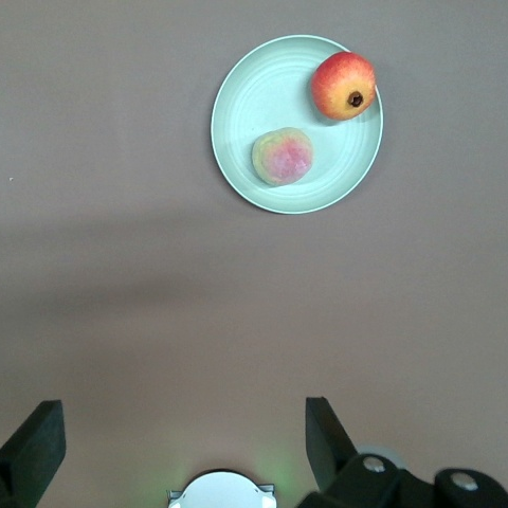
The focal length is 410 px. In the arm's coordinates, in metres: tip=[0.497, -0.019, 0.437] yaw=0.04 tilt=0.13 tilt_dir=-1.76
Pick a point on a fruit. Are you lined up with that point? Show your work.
Fruit: pixel (344, 82)
Spot straight below the gripper: (210, 222)
Offset right in the image: about 0.158 m
Offset up in the image: about 0.177 m
Image right, in the arm's axes = (cos(yaw), sin(yaw)) = (cos(0.04), sin(0.04)) = (0.999, 0.040)
Image up, in the arm's axes = (-sin(yaw), cos(yaw)) = (-0.040, 0.999)
Move = offset right * image right + offset up * image up = 0.158 * (0.999, 0.040) + 0.177 * (-0.040, 0.999) = (0.151, 0.183) m
Target = tip + move = (0.497, -0.019) + (0.151, 0.183) = (0.648, 0.164) m
Length of the move = sqrt(0.151^2 + 0.183^2) = 0.237 m
Lined up (within 0.02 m)? 0.237 >= 0.02, so no
